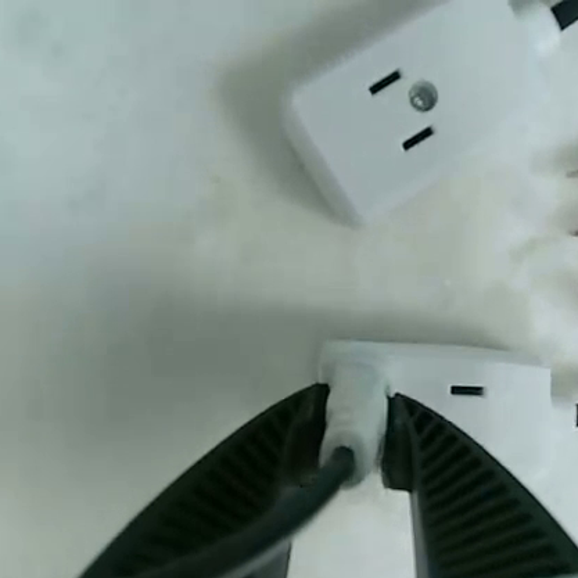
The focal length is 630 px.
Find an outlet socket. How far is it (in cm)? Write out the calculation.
Location: (408, 103)
Edge pixels: (308, 168), (527, 37)
Apparent size = √((527 − 308)² + (168 − 37)²) = 255 px
Real size ≈ 4.8 cm
Depth = focal length × real size / apparent size = 630 × 4.8 / 255 = 11.9 cm
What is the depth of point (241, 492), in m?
0.102
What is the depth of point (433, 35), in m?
0.118
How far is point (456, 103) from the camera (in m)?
0.121
